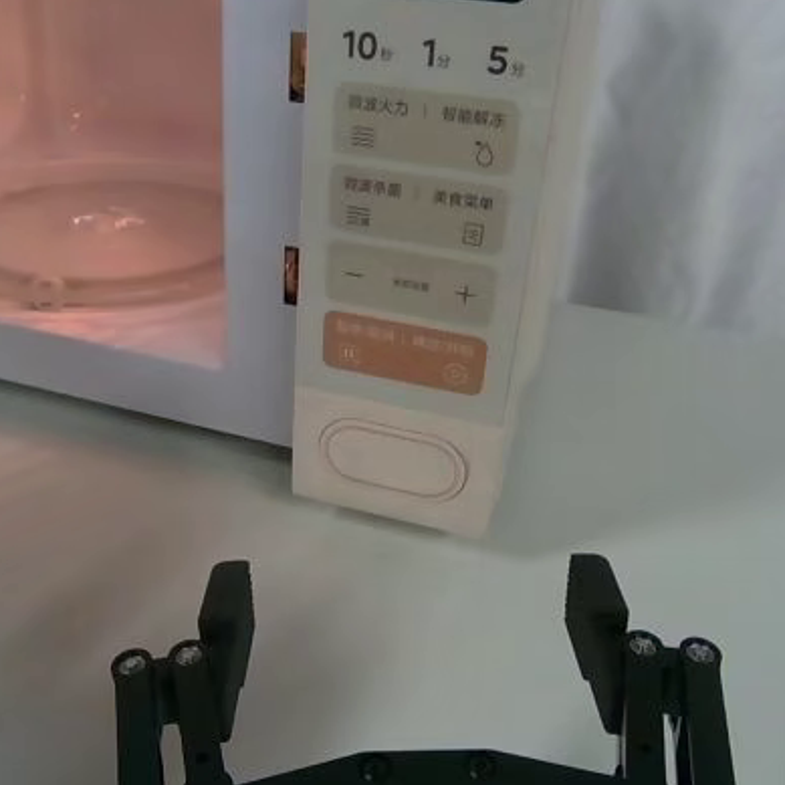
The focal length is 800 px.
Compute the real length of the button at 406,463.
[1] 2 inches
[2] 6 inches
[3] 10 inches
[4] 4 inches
1
